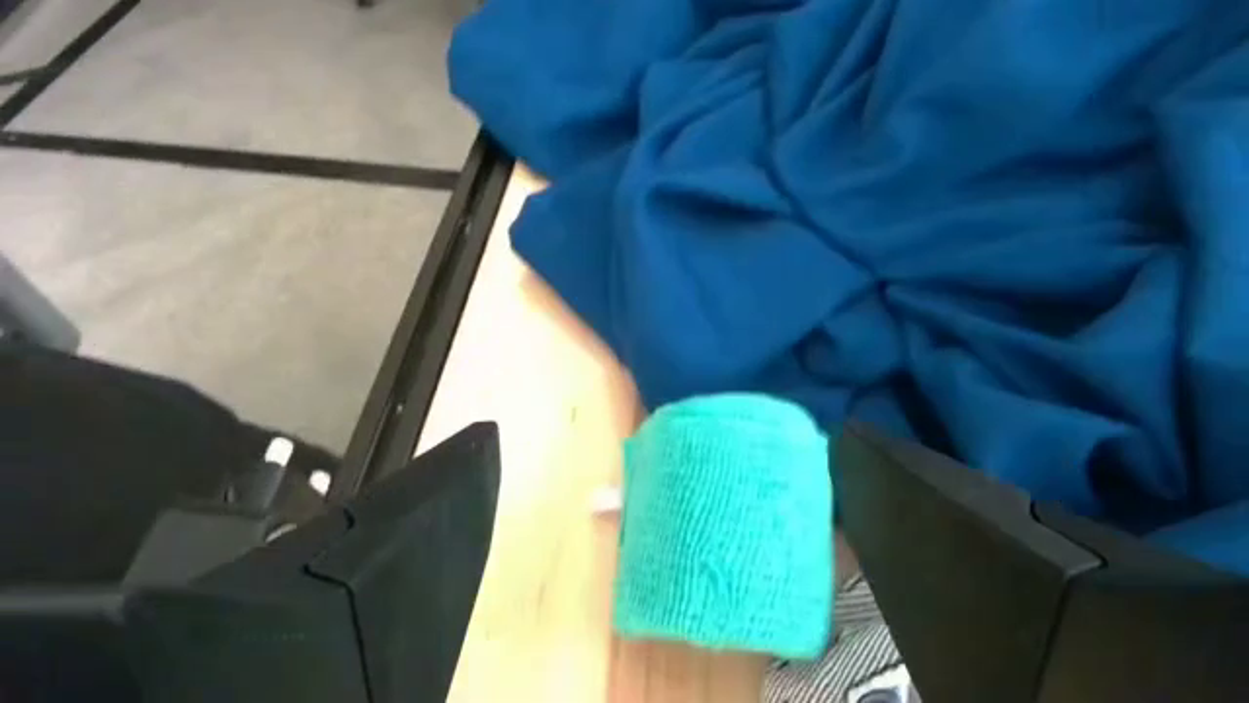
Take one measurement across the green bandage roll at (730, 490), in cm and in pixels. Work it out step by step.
True size ≈ 5.4 cm
Opposite edges: (719, 648), (738, 393)
Size in the image = √((738 − 719)² + (648 − 393)²) = 256 px
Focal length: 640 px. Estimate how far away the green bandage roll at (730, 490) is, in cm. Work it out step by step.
Distance from the camera = focal length × true size / size in the image = 640 × 5.4 / 256 = 13.5 cm
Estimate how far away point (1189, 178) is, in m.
0.15
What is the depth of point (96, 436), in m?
0.51
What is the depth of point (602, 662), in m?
0.16
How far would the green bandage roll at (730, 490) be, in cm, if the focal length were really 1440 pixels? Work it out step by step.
Distance from the camera = focal length × true size / size in the image = 1440 × 5.4 / 256 = 30.4 cm
